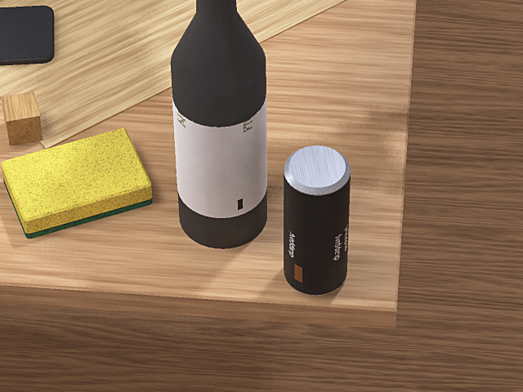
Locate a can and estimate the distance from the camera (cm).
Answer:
[316, 220], 168.9 cm

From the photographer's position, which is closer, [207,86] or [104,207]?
[207,86]

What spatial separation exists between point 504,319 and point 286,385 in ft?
1.051

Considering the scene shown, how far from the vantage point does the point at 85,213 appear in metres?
1.811

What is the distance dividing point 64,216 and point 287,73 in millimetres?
268

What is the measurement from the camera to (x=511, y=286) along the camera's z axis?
2.959 meters

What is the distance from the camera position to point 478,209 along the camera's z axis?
3054mm

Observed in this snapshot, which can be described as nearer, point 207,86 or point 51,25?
point 207,86

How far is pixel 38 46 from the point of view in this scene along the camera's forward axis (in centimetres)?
195.0

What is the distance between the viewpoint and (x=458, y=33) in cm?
329.5

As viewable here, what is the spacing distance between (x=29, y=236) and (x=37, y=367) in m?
1.089

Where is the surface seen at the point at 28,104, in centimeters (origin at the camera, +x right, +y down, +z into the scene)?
(-20.5, -8.0, 186.9)

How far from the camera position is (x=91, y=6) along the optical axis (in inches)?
78.64

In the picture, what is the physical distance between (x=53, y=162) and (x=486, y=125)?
1430 mm

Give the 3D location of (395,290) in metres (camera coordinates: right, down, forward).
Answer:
(0.111, 0.079, 1.769)

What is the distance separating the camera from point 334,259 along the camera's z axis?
5.685 feet

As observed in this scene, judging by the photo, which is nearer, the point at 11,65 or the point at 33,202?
the point at 33,202

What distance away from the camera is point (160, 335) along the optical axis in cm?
290.7
